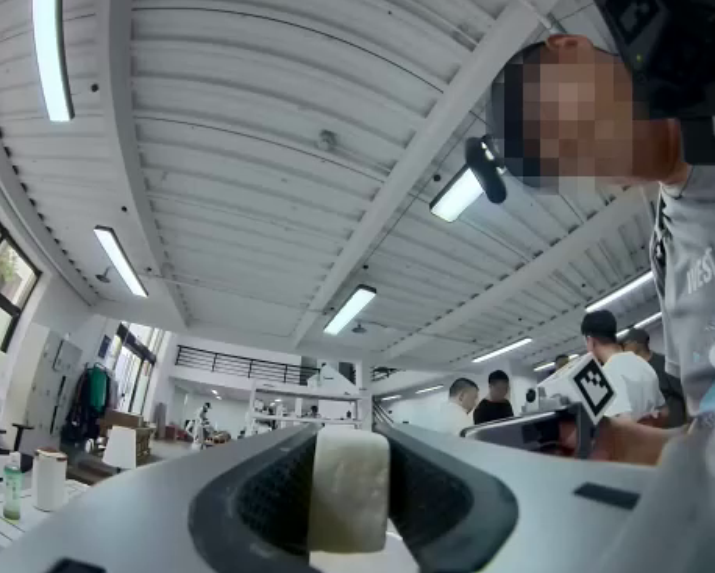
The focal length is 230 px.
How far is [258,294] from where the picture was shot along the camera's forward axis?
118.29 inches

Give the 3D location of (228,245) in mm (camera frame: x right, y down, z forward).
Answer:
(-1310, -438, 2222)

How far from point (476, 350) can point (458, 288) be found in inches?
105.49

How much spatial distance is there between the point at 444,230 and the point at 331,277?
1229 mm

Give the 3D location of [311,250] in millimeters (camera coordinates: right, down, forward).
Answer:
(-458, -365, 2337)

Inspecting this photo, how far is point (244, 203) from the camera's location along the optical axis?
1822mm

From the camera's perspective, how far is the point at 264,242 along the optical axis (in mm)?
2224

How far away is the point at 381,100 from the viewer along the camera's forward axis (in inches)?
49.09

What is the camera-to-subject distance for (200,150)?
1.390 meters

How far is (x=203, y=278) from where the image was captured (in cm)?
266.4

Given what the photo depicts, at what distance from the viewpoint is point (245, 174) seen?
1606mm

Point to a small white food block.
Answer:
(348, 491)

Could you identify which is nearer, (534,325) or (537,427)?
(537,427)

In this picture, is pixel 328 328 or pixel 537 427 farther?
pixel 328 328

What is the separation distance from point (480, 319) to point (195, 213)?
4.081 meters

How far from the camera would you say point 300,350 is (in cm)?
424.4

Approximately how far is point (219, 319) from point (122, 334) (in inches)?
140.62

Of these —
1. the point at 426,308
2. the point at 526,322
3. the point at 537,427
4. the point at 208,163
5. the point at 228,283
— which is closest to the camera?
the point at 537,427
